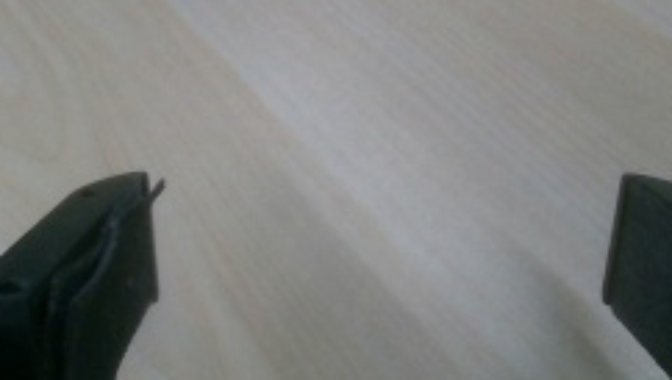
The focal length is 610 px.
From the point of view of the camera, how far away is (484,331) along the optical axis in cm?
11.9

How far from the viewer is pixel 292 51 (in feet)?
0.500

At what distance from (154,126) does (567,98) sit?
98 millimetres

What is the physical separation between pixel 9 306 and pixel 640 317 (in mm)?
84

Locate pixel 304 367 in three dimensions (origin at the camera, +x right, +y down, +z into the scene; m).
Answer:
(-0.006, 0.035, 0.120)

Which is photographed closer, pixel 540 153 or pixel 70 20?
pixel 540 153

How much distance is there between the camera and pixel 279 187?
13.7cm

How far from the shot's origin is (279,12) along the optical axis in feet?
0.519

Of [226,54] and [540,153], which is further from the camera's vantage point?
[226,54]

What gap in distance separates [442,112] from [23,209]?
4.01 inches

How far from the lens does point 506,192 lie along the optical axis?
0.130m

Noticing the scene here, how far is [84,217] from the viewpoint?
7.8 cm

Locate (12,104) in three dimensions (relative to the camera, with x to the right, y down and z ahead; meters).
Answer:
(-0.085, -0.023, 0.156)

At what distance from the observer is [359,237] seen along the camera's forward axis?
130 millimetres

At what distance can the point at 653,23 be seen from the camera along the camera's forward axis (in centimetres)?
14.3

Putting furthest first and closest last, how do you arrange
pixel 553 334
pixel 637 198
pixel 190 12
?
pixel 190 12, pixel 553 334, pixel 637 198

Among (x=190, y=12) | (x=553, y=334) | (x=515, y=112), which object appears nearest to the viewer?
(x=553, y=334)

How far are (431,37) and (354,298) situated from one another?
0.068m

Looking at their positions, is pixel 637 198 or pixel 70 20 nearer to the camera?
pixel 637 198

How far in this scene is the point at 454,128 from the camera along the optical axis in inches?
5.44

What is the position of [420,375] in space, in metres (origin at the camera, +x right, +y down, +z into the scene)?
(0.016, 0.036, 0.117)
